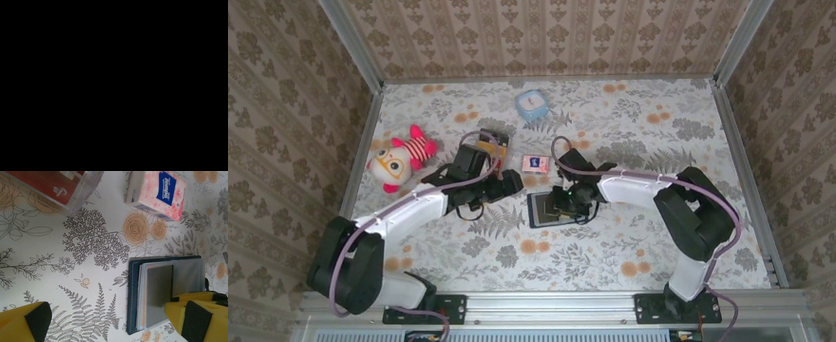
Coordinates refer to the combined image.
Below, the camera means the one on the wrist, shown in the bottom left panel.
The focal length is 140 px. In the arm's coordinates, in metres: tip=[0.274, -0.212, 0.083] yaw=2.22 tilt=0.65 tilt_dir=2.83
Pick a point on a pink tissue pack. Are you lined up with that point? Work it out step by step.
Pink tissue pack: pixel (158, 192)
Going straight down, the gripper lands at: (84, 283)
Gap right in the image ≈ 0.079 m
Gap up in the image ≈ 0.099 m
Image right, in the arm's axes = (cos(yaw), sin(yaw)) = (cos(2.22), sin(2.22)) = (-0.605, 0.797)
Image up, in the arm's axes = (-sin(yaw), cos(yaw)) = (-0.797, -0.605)
Move = gap right × image right + gap up × image up = 0.079 × (-0.605, 0.797) + 0.099 × (-0.797, -0.605) = (-0.127, 0.003) m
Goal = tip + move = (0.274, -0.212) + (-0.127, 0.003) = (0.147, -0.209) m
Length of the move = √((-0.127)² + 0.003²) = 0.127 m
Lined up (within 0.02 m)? 0.127 ≥ 0.02, so no
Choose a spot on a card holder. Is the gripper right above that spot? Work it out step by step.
Card holder: pixel (132, 295)
Going straight down, the gripper lands at: (84, 283)
Gap right in the image ≈ 0.063 m
Gap up in the image ≈ -0.025 m
Image right, in the arm's axes = (cos(yaw), sin(yaw)) = (cos(2.22), sin(2.22)) = (-0.605, 0.797)
Image up, in the arm's axes = (-sin(yaw), cos(yaw)) = (-0.797, -0.605)
Move = gap right × image right + gap up × image up = 0.063 × (-0.605, 0.797) + (-0.025) × (-0.797, -0.605) = (-0.018, 0.065) m
Goal = tip + move = (0.274, -0.212) + (-0.018, 0.065) = (0.256, -0.147) m
Length of the move = √((-0.018)² + 0.065²) = 0.067 m
Lined up (within 0.02 m)? 0.067 ≥ 0.02, so no
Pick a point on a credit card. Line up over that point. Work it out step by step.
Credit card: pixel (159, 295)
Going straight down, the gripper lands at: (84, 283)
Gap right in the image ≈ 0.107 m
Gap up in the image ≈ -0.033 m
Image right, in the arm's axes = (cos(yaw), sin(yaw)) = (cos(2.22), sin(2.22)) = (-0.605, 0.797)
Image up, in the arm's axes = (-sin(yaw), cos(yaw)) = (-0.797, -0.605)
Move = gap right × image right + gap up × image up = 0.107 × (-0.605, 0.797) + (-0.033) × (-0.797, -0.605) = (-0.038, 0.105) m
Goal = tip + move = (0.274, -0.212) + (-0.038, 0.105) = (0.236, -0.107) m
Length of the move = √((-0.038)² + 0.105²) = 0.112 m
Lined up already (within 0.02 m)? 0.112 ≥ 0.02, so no
